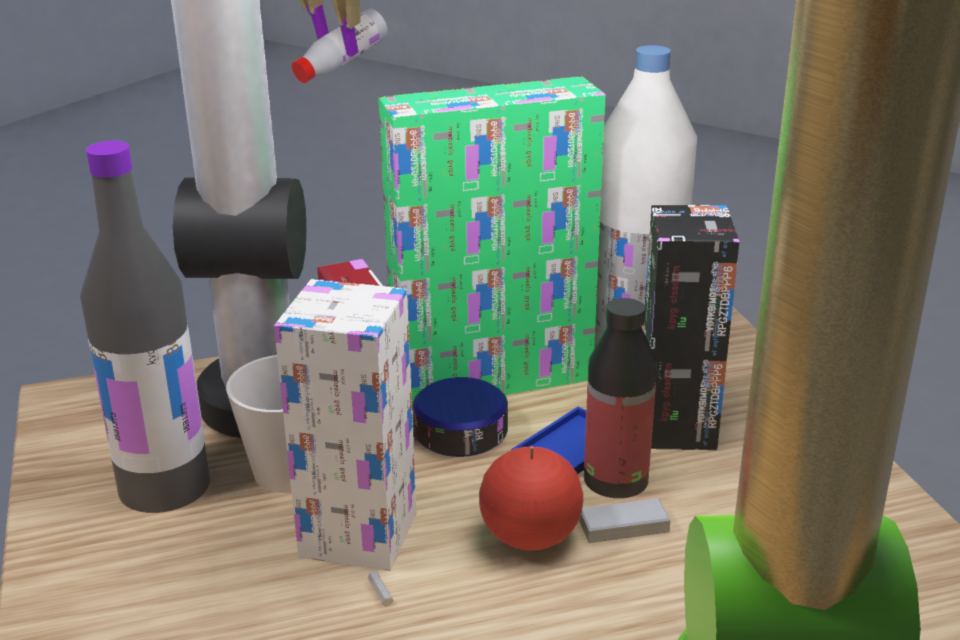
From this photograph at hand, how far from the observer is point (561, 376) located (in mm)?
1123

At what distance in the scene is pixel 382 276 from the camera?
3.04m

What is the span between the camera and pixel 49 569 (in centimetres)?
90.0

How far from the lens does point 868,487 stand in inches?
25.13

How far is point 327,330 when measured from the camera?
2.638 ft

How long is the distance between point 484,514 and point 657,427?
0.20 m

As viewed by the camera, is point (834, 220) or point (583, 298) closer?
point (834, 220)

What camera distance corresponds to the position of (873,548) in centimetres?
67.3

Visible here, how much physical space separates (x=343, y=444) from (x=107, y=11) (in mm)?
3940

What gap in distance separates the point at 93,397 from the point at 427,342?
12.98 inches

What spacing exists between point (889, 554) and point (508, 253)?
46.0 centimetres

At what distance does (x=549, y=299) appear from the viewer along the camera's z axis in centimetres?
107.9

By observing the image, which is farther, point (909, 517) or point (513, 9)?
point (513, 9)

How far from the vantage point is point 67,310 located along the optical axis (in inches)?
113.92

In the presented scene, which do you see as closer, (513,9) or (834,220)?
(834,220)

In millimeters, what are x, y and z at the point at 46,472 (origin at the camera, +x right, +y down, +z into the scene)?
(-373, 131, 1012)

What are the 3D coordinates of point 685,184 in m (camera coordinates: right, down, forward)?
(0.184, -0.122, 1.054)
